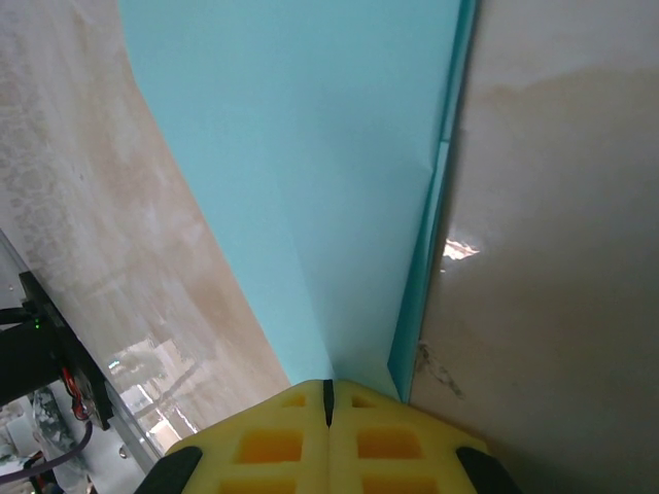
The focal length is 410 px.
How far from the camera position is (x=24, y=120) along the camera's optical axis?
0.732 ft

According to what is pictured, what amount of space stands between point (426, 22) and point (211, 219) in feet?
0.250

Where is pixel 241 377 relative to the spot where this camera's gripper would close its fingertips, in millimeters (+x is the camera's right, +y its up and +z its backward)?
(-29, -5, -37)

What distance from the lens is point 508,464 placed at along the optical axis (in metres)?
0.066

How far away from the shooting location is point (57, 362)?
36.1 cm

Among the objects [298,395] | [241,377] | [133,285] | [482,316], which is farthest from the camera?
[133,285]

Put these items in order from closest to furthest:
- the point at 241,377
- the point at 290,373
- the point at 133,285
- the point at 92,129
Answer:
1. the point at 290,373
2. the point at 241,377
3. the point at 92,129
4. the point at 133,285

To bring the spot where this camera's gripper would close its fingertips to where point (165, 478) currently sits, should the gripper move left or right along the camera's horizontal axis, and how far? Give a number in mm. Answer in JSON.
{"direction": "left", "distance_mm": 24}

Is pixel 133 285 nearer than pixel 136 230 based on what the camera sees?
No

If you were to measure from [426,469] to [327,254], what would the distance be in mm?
41

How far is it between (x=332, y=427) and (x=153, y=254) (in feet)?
0.349

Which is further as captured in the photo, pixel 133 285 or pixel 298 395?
pixel 133 285

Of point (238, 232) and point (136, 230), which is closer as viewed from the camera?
point (238, 232)

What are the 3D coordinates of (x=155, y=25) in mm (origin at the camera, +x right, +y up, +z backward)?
(-42, 55, -97)

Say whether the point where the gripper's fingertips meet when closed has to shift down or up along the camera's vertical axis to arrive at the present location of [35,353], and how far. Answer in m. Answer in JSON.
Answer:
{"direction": "down", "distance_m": 0.054}

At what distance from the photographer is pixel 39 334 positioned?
0.360m

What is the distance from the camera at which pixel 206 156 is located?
10.1 cm

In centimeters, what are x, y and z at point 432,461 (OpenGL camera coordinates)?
(1.5, -3.1, -6.0)

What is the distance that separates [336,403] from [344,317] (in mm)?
17

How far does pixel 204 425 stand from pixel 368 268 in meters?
0.138

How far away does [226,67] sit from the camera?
84 mm

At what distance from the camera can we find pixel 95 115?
0.478 ft

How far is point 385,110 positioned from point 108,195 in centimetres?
14.3

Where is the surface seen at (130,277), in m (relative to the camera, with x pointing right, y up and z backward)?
(-0.088, -0.011, -0.178)

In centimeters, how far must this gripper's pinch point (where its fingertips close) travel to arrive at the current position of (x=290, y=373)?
1.7

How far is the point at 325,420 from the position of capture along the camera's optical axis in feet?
0.238

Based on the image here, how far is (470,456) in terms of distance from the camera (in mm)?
61
